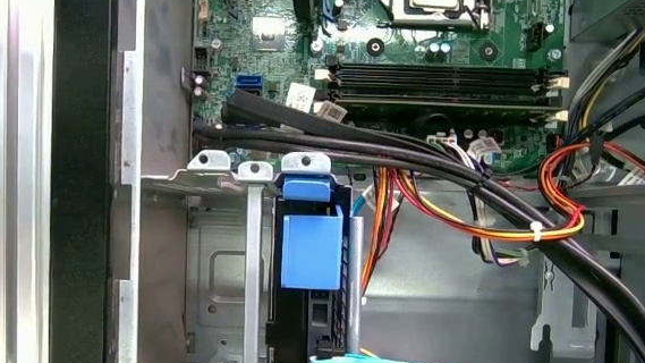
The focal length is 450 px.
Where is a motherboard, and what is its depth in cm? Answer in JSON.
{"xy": [410, 36], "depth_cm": 29.4}
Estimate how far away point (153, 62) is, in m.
0.22
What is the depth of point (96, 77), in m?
0.14
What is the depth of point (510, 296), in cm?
31.4
